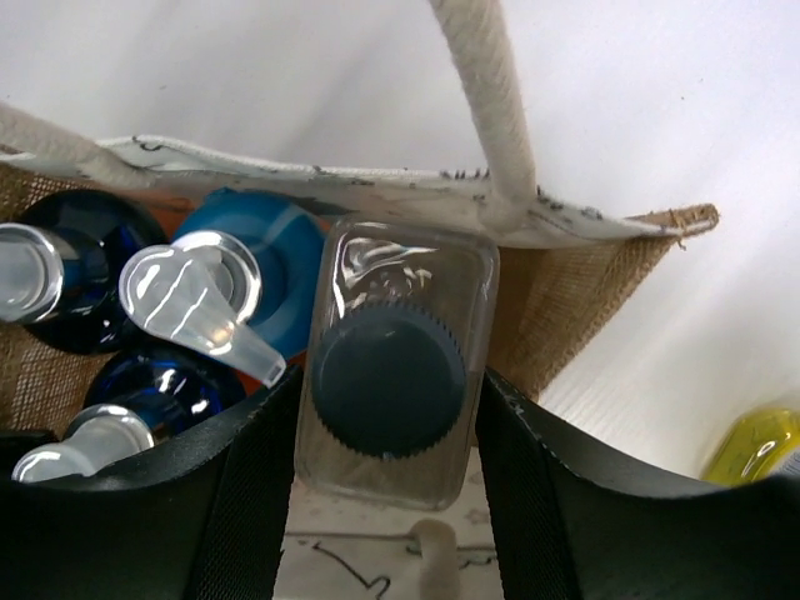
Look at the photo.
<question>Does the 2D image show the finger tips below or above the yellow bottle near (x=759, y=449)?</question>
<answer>above</answer>
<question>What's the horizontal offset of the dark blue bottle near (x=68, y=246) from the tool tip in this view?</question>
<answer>8.8 centimetres to the left</answer>
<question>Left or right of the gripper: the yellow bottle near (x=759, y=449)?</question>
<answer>right</answer>
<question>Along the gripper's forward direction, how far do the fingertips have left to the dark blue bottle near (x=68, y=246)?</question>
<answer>1.9 centimetres</answer>
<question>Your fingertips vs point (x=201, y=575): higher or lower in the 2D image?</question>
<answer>higher</answer>
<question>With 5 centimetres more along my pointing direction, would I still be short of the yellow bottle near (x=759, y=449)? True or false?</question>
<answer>false</answer>
